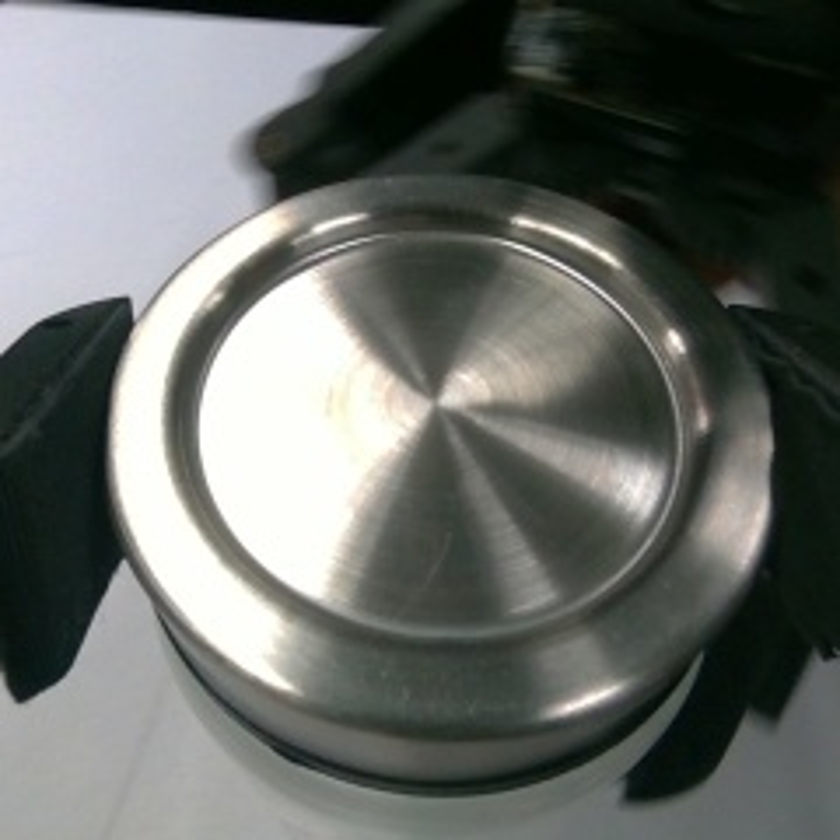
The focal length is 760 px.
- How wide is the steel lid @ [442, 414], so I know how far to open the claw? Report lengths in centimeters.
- About 6.7cm, judging by the image.
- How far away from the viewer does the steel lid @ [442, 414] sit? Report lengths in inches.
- About 3.2in.
